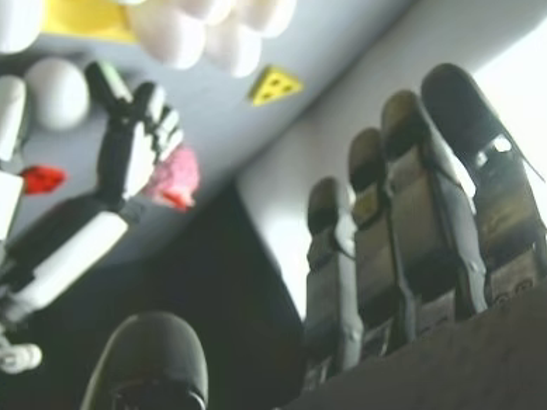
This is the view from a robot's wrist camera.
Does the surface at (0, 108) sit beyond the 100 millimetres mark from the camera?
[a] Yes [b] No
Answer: a
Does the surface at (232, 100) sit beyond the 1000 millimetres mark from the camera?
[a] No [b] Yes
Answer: a
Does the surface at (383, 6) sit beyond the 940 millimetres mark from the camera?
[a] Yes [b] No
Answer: b
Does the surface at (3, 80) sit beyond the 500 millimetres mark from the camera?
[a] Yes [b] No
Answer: b
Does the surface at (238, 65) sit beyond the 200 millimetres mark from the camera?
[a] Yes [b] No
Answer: a
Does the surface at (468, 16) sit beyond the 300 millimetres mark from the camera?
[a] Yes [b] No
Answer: a
